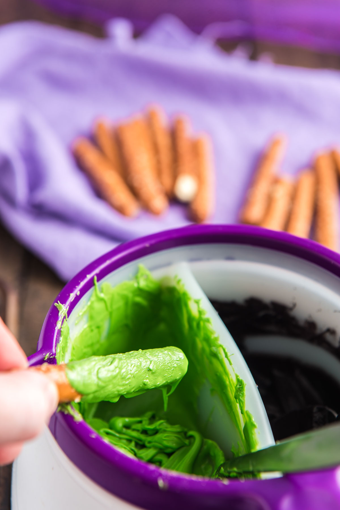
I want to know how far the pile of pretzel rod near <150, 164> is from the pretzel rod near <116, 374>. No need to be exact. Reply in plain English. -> The distance from the pile of pretzel rod near <150, 164> to the pretzel rod near <116, 374> is 228 mm.
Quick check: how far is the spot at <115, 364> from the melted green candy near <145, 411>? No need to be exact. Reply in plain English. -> distance from the spot at <115, 364> to the melted green candy near <145, 411> is roughly 53 mm
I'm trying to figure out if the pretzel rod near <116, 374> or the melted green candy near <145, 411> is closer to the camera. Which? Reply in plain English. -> Comparing how far the pretzel rod near <116, 374> and the melted green candy near <145, 411> are from the camera, the nearer is the pretzel rod.
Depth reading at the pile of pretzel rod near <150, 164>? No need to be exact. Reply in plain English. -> In camera coordinates, the pile of pretzel rod near <150, 164> has a depth of 489 mm.
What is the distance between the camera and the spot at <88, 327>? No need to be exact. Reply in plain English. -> The spot at <88, 327> appears at a camera distance of 314 mm.
